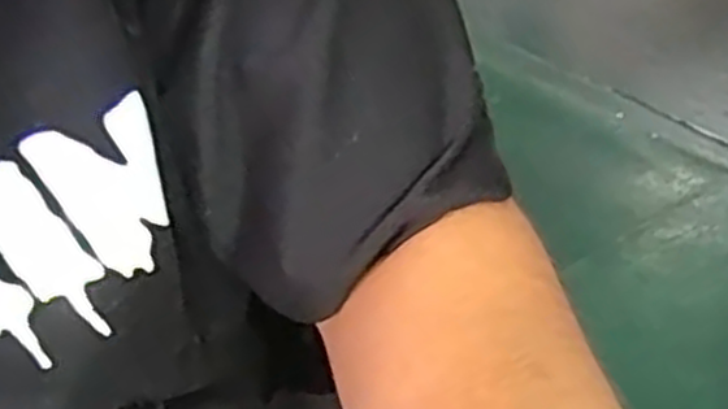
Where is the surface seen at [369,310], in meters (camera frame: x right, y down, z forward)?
(0.003, 0.035, 0.312)

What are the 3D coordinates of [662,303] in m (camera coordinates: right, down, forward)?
(0.141, 0.046, 0.430)

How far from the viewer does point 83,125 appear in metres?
0.253

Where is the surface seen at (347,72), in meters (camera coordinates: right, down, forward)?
(-0.003, -0.038, 0.289)

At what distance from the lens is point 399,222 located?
1.002 feet

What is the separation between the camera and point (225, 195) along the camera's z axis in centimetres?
30.6

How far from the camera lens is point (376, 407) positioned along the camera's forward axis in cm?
29.4

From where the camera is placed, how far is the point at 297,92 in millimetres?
285

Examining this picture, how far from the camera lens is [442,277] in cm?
29.3

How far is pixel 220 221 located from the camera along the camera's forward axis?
313 millimetres

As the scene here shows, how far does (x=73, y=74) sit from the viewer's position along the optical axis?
245 mm

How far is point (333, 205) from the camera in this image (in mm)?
298
